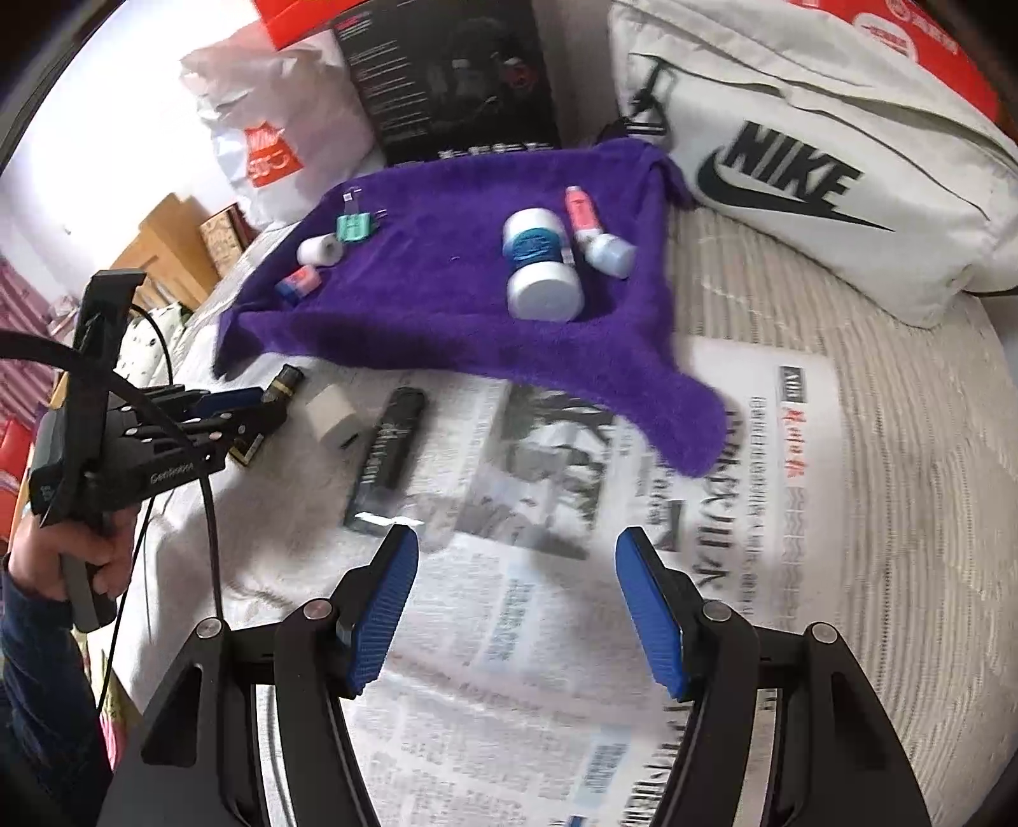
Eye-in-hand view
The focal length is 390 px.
object width the black bar	2.3 cm
the black bar observed depth	18.6 cm
the newspaper depth from viewpoint	14.5 cm
